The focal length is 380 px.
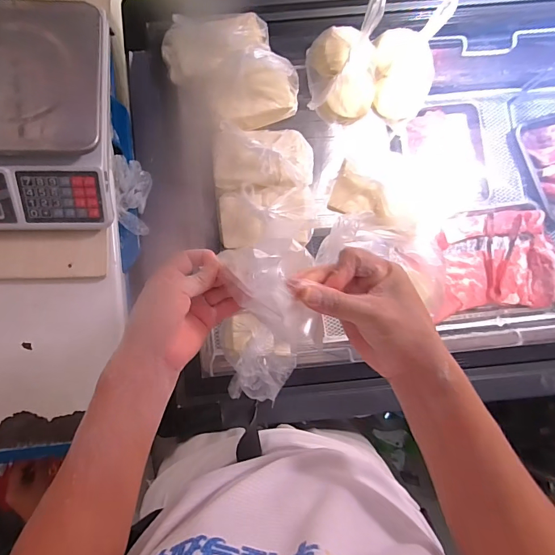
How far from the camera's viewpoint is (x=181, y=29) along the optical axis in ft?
2.256

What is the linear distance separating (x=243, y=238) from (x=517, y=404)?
2.649 feet

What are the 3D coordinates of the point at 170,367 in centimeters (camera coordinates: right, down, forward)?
(-10.5, 8.7, 35.6)

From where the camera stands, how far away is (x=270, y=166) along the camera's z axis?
650 mm

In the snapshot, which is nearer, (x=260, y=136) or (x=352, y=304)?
(x=352, y=304)

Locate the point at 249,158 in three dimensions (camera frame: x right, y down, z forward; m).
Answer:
(-0.051, -0.199, 0.637)

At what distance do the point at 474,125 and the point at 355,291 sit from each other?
3.176 feet

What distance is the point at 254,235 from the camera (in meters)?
0.622

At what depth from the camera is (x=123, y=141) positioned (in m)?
0.656

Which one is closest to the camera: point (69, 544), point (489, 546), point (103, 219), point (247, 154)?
point (69, 544)

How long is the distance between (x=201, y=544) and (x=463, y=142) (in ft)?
3.835

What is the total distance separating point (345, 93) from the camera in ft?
2.276

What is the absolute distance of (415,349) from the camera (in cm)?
35.0

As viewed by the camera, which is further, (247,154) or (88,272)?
(247,154)

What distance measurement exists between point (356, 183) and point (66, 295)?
21.11 inches

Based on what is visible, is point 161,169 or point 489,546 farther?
point 161,169

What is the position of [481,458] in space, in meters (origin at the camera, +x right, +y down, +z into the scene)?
(0.169, 0.153, 0.347)

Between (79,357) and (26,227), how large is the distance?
0.715 ft

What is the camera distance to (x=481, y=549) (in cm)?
34.4

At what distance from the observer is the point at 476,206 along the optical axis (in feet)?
3.688

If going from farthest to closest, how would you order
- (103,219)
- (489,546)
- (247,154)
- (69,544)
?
1. (247,154)
2. (103,219)
3. (489,546)
4. (69,544)

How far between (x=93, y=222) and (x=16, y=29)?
0.920 feet

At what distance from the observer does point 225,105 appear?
0.660m
